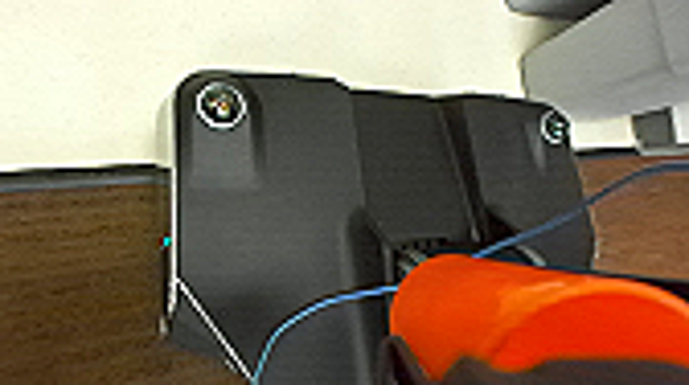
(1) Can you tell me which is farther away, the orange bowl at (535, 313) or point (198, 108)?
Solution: point (198, 108)
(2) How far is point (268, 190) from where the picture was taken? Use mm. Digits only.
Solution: 438
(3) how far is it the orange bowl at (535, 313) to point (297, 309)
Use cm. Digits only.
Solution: 32.7
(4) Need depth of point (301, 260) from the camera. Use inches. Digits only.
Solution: 16.8
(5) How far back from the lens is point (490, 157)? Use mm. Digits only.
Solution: 580
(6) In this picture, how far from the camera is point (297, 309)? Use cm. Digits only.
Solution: 40.9
